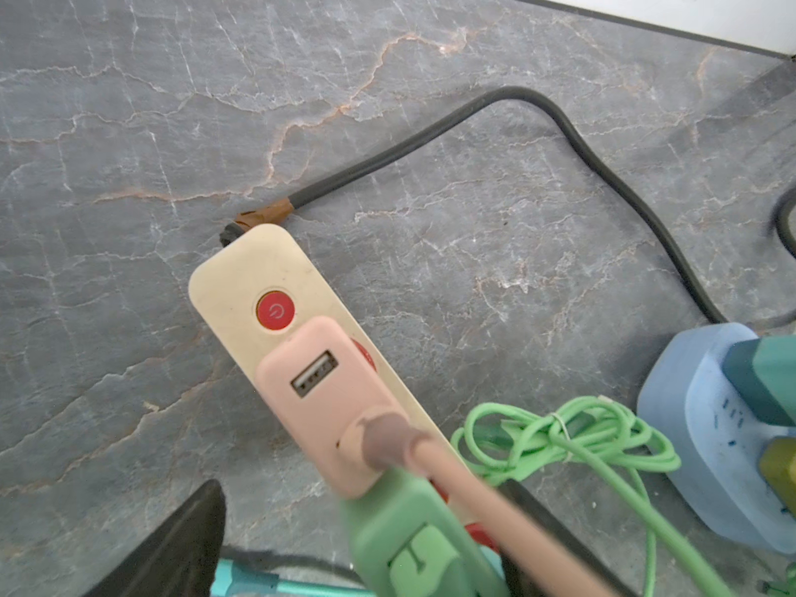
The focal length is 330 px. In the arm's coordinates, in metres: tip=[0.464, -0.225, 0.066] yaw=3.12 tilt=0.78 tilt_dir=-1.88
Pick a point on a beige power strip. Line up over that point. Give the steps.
Beige power strip: pixel (243, 269)
Where the gripper would land: (360, 491)
Gap right in the picture ≈ -0.040 m
Gap up in the picture ≈ 0.071 m
Picture right, in the arm's axes = (cos(yaw), sin(yaw)) = (cos(3.12), sin(3.12)) = (-1.000, 0.022)
Picture up, in the arm's axes = (-sin(yaw), cos(yaw)) = (-0.022, -1.000)
Move = gap right × picture right + gap up × picture up = -0.040 × (-1.000, 0.022) + 0.071 × (-0.022, -1.000) = (0.038, -0.072) m
New position = tip + move = (0.464, -0.225) + (0.038, -0.072) = (0.502, -0.297) m
Length of the move = √(0.038² + (-0.072)²) = 0.081 m
Lined up already (within 0.02 m)? 0.081 ≥ 0.02, so no
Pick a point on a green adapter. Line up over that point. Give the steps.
Green adapter: pixel (403, 548)
Where the gripper would land: (360, 491)
Gap right in the picture ≈ 0.006 m
Gap up in the picture ≈ -0.009 m
Picture right, in the arm's axes = (cos(yaw), sin(yaw)) = (cos(3.12), sin(3.12)) = (-1.000, 0.022)
Picture up, in the arm's axes = (-sin(yaw), cos(yaw)) = (-0.022, -1.000)
Move = gap right × picture right + gap up × picture up = 0.006 × (-1.000, 0.022) + (-0.009) × (-0.022, -1.000) = (-0.006, 0.009) m
New position = tip + move = (0.464, -0.225) + (-0.006, 0.009) = (0.458, -0.216) m
Length of the move = √((-0.006)² + 0.009²) = 0.011 m
Lined up already (within 0.02 m)? 0.011 < 0.02, so yes
